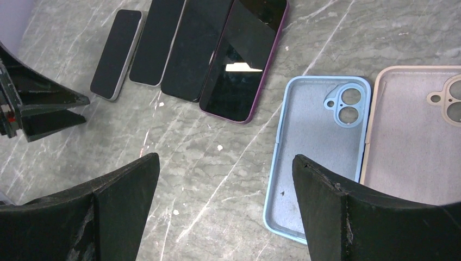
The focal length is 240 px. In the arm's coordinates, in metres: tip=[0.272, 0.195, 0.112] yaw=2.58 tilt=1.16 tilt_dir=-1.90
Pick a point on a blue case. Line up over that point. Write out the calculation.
Blue case: at (322, 124)
Where the gripper would land: (273, 168)
Gap right in the picture ≈ 0.047 m
Gap up in the picture ≈ 0.039 m
Picture right, in the arm's axes = (cos(yaw), sin(yaw)) = (cos(2.58), sin(2.58)) = (-0.846, 0.533)
Picture up, in the arm's axes = (-sin(yaw), cos(yaw)) = (-0.533, -0.846)
Move = gap right × picture right + gap up × picture up = 0.047 × (-0.846, 0.533) + 0.039 × (-0.533, -0.846) = (-0.061, -0.008) m
Target = tip + move = (0.272, 0.195) + (-0.061, -0.008) = (0.211, 0.187) m
Length of the move = √((-0.061)² + (-0.008)²) = 0.062 m
Lined up already (within 0.02 m)? 0.062 ≥ 0.02, so no
